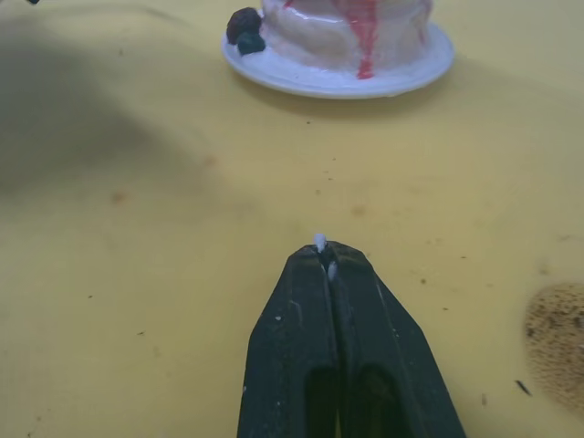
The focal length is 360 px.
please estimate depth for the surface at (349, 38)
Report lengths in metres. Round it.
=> Around 0.15 m.
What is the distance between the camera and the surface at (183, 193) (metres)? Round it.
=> That's 0.13 m.
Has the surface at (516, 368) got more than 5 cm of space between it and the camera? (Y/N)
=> Y
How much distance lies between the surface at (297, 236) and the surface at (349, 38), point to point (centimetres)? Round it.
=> They're about 9 cm apart.
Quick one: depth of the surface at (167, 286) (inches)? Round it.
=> Around 4 in.
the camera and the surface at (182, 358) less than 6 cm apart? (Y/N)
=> N
